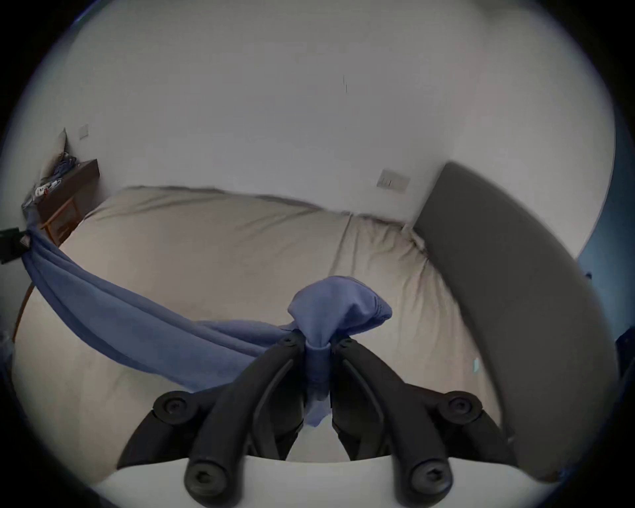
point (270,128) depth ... 72.2 centimetres
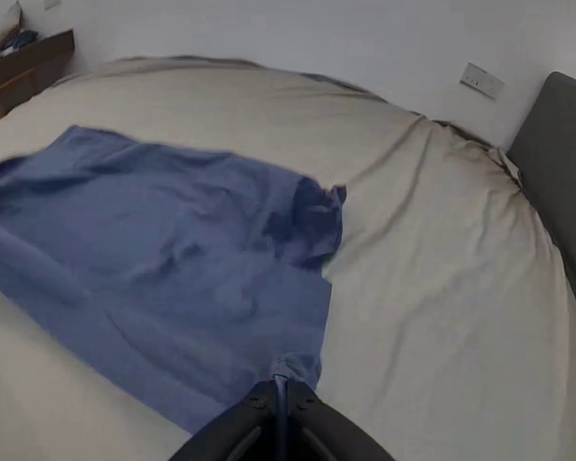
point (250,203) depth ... 35.1 centimetres
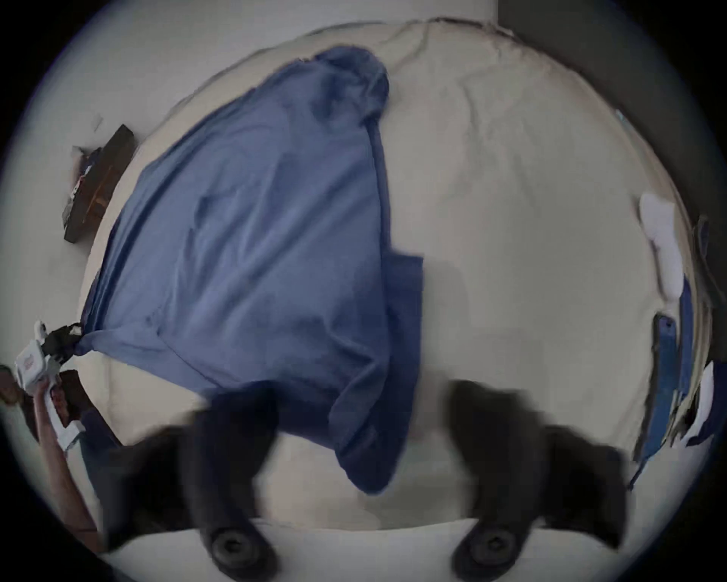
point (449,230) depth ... 12.5 centimetres
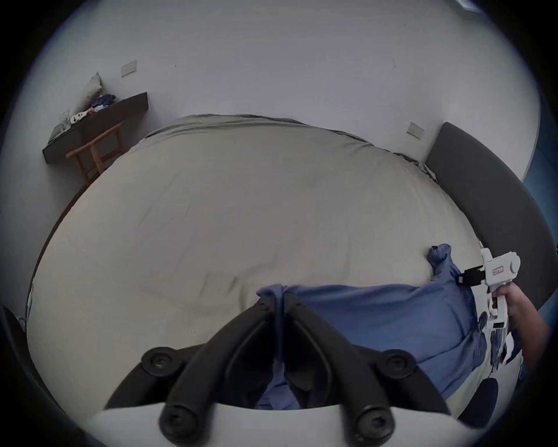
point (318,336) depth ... 6.1 centimetres
